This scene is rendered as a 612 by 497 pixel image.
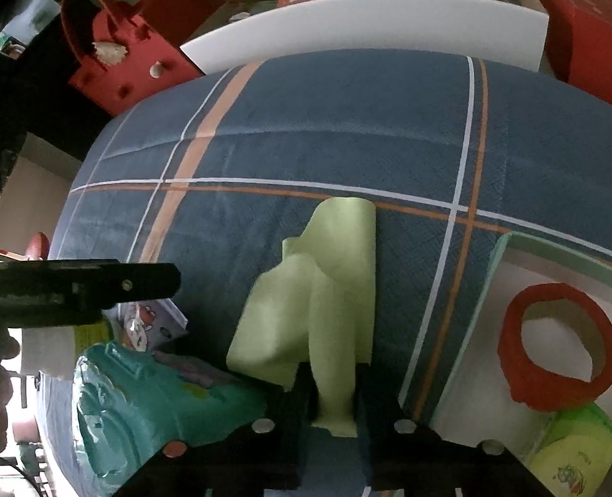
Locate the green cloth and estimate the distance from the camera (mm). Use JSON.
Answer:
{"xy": [320, 293], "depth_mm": 114}

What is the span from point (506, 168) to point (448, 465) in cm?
14.7

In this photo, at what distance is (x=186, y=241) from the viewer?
19.6 centimetres

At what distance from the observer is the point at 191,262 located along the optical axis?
18.7 cm

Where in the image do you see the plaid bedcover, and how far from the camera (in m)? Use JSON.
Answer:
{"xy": [372, 128], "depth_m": 0.167}

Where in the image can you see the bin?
[498, 264]

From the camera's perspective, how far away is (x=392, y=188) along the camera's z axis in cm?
14.9

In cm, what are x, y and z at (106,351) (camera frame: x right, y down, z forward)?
(-8.5, 3.8, 9.4)

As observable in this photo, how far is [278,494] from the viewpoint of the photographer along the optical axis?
11.7cm

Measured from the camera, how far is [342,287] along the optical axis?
0.449 feet

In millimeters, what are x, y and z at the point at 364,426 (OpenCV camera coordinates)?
(18, 54, 76)

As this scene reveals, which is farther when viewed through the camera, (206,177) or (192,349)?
(206,177)

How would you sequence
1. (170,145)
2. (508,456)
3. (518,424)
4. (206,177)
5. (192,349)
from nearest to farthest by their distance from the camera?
(508,456), (518,424), (192,349), (206,177), (170,145)

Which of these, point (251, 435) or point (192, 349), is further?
point (192, 349)

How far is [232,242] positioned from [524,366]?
6.56 inches

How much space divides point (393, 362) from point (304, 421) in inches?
2.34

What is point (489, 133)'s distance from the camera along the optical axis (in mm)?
138

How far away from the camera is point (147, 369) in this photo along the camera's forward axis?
88 mm

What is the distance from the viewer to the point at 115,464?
0.067 m

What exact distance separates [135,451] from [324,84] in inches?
9.60
